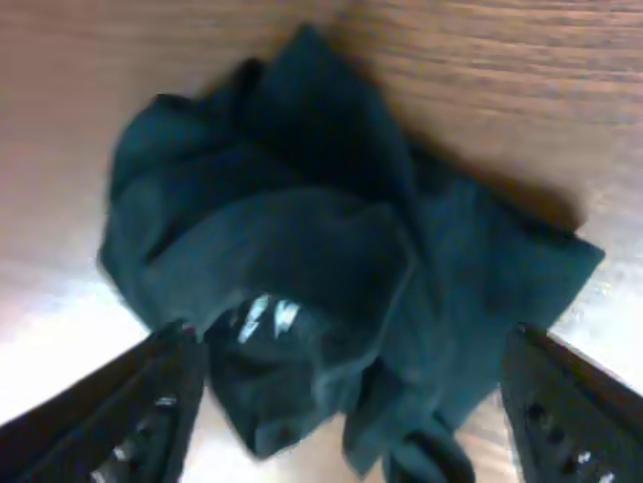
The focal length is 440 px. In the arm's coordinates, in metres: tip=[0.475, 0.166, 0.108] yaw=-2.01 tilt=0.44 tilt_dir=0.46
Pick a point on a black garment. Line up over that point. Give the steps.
Black garment: pixel (287, 209)
Spot straight below the gripper: (425, 294)
Error right in the image ≈ -0.043 m
Error up in the image ≈ 0.035 m
Image right, in the arm's axes = (cos(yaw), sin(yaw)) = (cos(-2.01), sin(-2.01)) = (-0.425, -0.905)
Image up, in the arm's axes = (-sin(yaw), cos(yaw)) = (0.905, -0.425)
Move = error right · image right + error up · image up = -0.043 · (-0.425, -0.905) + 0.035 · (0.905, -0.425) = (0.050, 0.024) m
New position = tip + move = (0.475, 0.166) + (0.050, 0.024) = (0.525, 0.190) m
Length of the move = √(0.050² + 0.024²) = 0.055 m
Lined up to begin with (within 0.02 m)? 0.055 ≥ 0.02, so no
